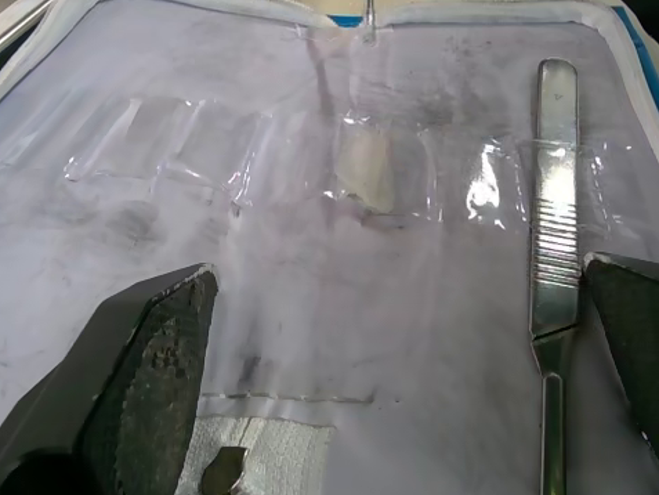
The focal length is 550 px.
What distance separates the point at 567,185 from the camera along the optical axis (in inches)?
4.46

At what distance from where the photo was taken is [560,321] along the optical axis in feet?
0.31

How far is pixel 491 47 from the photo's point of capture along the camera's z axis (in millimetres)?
146

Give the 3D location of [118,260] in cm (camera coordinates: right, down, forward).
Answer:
(-4.3, 0.3, 11.4)

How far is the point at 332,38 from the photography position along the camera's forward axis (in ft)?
0.54

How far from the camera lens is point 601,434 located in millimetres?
85

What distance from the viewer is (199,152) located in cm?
12.9

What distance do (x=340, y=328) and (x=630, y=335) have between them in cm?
4.8

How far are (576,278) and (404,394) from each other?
38 mm

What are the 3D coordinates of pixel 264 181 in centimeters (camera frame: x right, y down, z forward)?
(-1.4, -1.5, 12.3)

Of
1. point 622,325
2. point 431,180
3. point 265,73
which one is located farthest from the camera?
point 265,73

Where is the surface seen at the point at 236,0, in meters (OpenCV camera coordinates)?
(-0.030, -0.079, 0.173)

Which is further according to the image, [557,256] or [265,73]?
[265,73]

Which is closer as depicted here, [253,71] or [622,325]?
[622,325]

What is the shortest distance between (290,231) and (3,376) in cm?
5.8

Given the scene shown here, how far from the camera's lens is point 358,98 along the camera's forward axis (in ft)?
0.46

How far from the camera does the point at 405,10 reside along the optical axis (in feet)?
0.52

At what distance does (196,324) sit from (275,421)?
21 millimetres

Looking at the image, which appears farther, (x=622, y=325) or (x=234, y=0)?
(x=234, y=0)

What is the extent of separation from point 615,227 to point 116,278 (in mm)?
101

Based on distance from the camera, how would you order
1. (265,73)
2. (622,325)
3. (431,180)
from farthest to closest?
(265,73) → (431,180) → (622,325)

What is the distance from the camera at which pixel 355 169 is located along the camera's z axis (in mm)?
123
